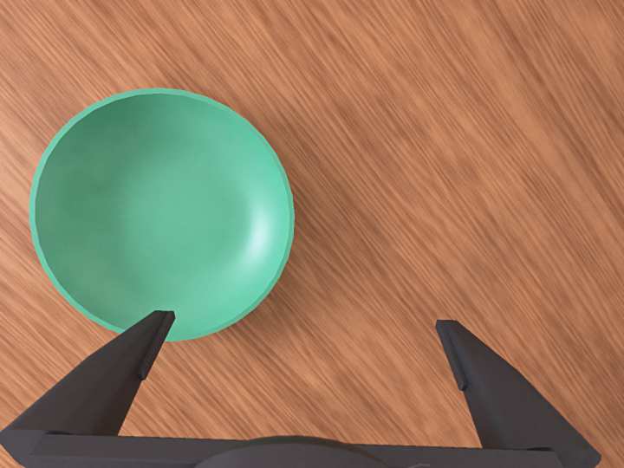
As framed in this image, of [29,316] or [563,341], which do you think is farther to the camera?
[563,341]

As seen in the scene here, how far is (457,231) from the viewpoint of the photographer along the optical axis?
24.9 centimetres

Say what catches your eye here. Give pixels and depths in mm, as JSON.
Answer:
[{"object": "bowl", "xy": [161, 212], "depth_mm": 217}]

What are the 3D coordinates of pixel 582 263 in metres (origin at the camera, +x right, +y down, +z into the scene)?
(0.210, 0.023, 0.264)

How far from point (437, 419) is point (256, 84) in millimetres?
275

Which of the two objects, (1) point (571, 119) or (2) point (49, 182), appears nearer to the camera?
(2) point (49, 182)

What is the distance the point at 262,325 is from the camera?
9.32 inches

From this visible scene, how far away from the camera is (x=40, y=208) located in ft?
0.619

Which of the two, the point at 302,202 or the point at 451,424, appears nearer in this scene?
the point at 302,202

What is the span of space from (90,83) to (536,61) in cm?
30.0

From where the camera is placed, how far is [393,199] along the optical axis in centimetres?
24.0

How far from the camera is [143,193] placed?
0.705 ft

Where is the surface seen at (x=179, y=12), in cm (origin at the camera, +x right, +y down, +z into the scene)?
(-8.2, -13.7, 21.1)

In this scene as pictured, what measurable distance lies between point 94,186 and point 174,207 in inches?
1.83

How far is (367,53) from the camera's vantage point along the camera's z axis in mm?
228

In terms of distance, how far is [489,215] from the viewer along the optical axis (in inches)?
9.87

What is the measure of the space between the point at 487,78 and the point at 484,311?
0.555ft

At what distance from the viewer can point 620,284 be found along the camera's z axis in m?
0.271
